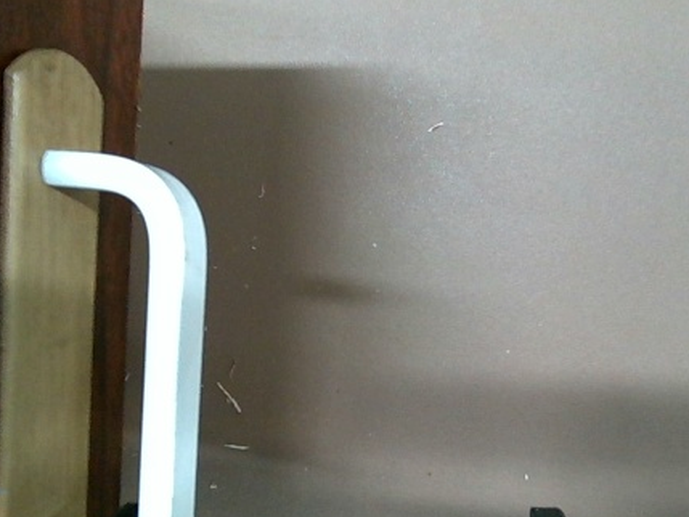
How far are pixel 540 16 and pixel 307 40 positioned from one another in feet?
0.319

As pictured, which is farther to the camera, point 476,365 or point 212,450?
point 212,450

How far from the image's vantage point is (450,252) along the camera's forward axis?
0.259 m

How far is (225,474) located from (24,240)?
0.181 meters

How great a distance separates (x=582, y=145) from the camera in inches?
9.61

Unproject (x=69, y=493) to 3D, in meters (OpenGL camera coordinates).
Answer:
(-0.066, -0.057, -0.151)

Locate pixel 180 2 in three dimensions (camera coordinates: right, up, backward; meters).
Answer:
(-0.072, 0.114, -0.287)

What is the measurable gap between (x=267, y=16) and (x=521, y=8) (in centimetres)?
10.8

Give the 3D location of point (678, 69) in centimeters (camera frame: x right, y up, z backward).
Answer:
(12.9, 7.3, -23.4)

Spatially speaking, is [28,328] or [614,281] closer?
[28,328]

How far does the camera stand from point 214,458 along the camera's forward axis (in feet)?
0.947

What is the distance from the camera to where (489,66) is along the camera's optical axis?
0.253 metres

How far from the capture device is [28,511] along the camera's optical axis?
140 mm

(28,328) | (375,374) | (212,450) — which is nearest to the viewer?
(28,328)

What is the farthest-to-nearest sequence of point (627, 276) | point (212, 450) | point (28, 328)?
point (212, 450)
point (627, 276)
point (28, 328)

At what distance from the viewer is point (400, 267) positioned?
26.4 cm

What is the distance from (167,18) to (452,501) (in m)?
0.248

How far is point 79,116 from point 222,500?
0.200 meters

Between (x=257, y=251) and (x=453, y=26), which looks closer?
(x=453, y=26)

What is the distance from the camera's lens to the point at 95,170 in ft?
0.441

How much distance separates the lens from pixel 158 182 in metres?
0.127

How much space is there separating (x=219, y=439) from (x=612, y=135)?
21.6 centimetres

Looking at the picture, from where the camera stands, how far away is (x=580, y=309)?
0.246 meters
